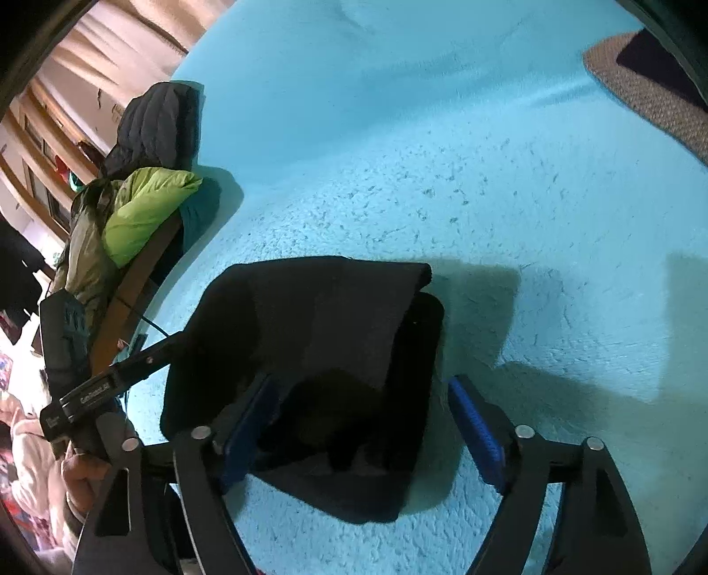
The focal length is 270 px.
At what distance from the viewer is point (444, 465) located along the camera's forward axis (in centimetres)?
11.8

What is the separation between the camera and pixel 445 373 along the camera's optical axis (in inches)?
5.92

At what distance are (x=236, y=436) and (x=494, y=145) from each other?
1.128ft

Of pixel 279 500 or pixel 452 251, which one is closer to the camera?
pixel 279 500

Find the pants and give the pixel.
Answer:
[309, 354]

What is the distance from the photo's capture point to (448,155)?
278 mm

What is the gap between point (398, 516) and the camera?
111mm

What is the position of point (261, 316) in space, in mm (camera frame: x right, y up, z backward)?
(-68, -11, -182)

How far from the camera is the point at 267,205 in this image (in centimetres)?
49.3

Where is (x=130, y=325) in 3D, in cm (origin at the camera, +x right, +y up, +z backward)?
(-66.2, -7.5, -58.5)

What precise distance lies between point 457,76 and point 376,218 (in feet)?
1.011

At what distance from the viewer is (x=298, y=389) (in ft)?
0.465

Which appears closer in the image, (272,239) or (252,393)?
(252,393)

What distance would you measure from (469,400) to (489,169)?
0.235 metres

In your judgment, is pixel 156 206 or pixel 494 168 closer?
pixel 494 168

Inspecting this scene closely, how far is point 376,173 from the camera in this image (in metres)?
0.334

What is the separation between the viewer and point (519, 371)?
0.421 ft

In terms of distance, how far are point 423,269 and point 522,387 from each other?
8.6cm
